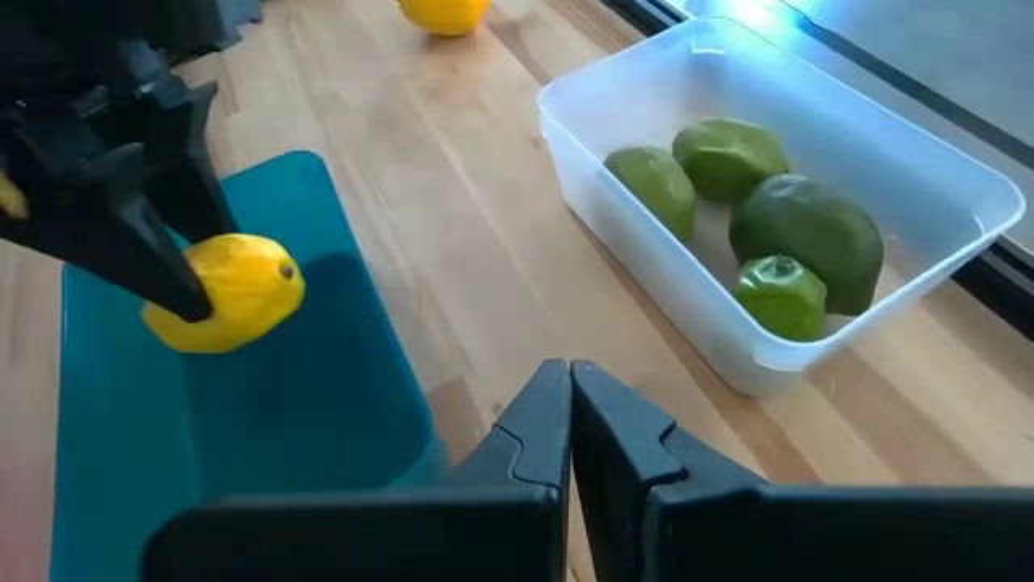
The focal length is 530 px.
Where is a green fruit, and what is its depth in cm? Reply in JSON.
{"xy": [795, 220], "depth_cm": 23.3}
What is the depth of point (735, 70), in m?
0.297
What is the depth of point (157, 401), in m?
0.251
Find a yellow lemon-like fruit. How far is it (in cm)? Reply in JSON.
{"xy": [249, 274], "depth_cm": 21.9}
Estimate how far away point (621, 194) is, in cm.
23.0
